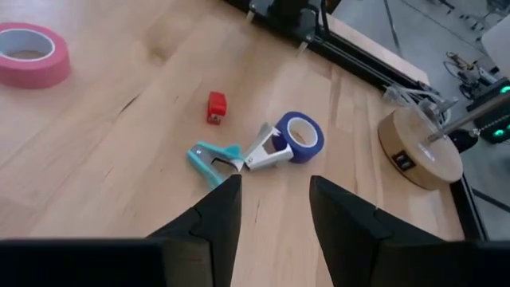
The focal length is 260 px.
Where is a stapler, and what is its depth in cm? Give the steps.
Location: (215, 107)
Edge pixels: (215, 124), (218, 92)
Span in pixels = √((218 - 215)² + (124 - 92)²) = 32 px
Physical span ≈ 3.8 cm
Distance = focal length · physical span / span in pixels = 260 · 3.8 / 32 = 30.9 cm
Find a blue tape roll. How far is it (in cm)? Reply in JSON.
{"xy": [300, 136], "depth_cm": 31.1}
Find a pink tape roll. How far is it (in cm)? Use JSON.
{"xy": [31, 53], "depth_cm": 24.6}
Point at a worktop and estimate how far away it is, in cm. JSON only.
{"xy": [96, 183], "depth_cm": 21.4}
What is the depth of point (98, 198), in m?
0.209
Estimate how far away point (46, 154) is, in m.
0.211
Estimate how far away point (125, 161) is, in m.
0.234
